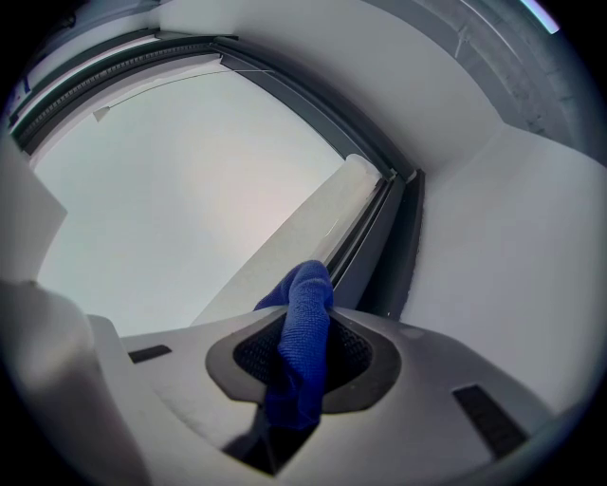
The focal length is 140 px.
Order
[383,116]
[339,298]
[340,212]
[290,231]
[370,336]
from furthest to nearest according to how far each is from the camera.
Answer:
[383,116] → [340,212] → [290,231] → [339,298] → [370,336]

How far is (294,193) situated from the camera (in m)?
0.240

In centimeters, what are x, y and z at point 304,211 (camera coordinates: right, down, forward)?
(-0.2, -4.5, 23.1)

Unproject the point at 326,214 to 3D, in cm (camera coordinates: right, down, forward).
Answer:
(3.5, -4.2, 23.9)

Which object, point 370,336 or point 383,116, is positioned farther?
point 383,116

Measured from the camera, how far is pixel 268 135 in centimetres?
25.2

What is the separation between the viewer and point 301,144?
282 millimetres

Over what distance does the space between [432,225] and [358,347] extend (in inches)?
7.68

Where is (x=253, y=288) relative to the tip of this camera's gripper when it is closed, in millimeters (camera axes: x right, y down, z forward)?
(-57, 7, 57)

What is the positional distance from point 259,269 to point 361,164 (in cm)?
26.7

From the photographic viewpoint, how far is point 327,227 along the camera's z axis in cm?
23.0

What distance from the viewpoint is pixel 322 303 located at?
0.093 metres

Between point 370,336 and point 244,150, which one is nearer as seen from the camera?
point 370,336

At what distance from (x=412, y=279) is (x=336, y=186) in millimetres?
193

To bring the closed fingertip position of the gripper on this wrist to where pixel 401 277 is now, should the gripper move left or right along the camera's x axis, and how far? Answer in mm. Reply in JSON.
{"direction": "right", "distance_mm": 111}

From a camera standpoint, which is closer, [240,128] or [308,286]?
[308,286]

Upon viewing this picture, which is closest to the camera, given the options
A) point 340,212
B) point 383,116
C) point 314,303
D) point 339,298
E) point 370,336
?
point 370,336

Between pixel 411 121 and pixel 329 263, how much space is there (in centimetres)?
41.0

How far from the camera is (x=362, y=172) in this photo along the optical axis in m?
0.266

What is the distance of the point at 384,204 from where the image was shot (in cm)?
21.0

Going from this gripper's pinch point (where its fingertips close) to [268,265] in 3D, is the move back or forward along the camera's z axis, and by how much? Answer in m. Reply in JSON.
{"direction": "forward", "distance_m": 0.076}

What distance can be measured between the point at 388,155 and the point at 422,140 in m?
0.138

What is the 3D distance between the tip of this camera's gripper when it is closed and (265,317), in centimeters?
2.8

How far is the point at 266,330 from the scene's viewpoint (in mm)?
75

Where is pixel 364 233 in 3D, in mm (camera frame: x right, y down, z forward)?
(79, -8, 185)

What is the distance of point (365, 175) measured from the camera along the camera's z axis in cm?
27.5

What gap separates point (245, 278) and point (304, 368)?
0.129 metres
